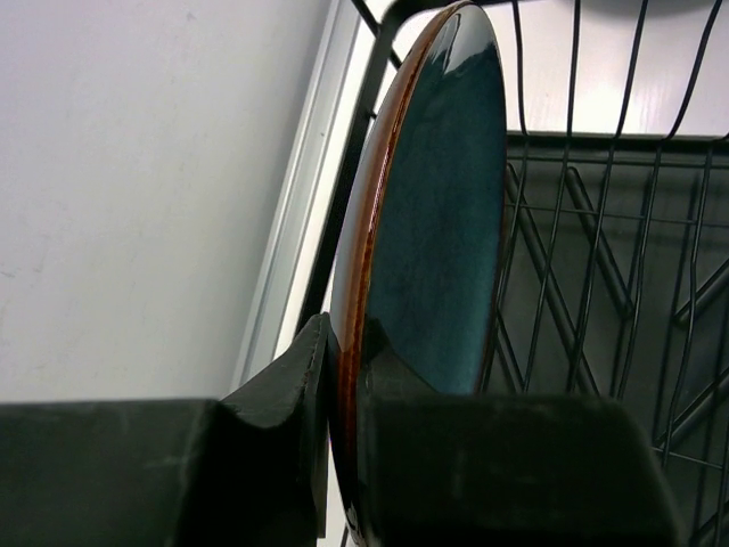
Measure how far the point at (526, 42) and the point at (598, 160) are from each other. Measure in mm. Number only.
139
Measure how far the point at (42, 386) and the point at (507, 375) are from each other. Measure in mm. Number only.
329
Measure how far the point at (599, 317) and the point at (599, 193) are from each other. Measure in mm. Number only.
86
